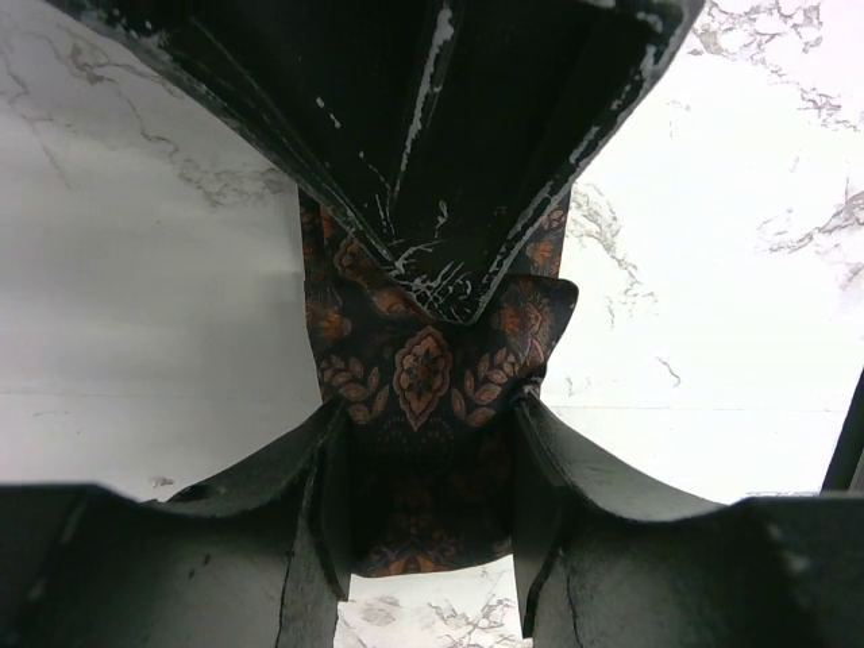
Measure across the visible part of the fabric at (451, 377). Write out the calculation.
True size: about 5.2 cm
Edges: (321, 385), (543, 373)
Apparent size = sqrt((543 - 321)^2 + (385 - 373)^2) = 222 px
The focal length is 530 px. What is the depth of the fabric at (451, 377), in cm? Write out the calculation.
Depth = focal length * true size / apparent size = 530 * 5.2 / 222 = 12.4 cm
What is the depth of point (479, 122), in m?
0.078
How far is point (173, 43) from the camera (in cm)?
6.5
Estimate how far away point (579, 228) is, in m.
0.157
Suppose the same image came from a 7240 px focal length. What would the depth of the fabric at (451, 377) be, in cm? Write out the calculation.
Depth = focal length * true size / apparent size = 7240 * 5.2 / 222 = 169.6 cm
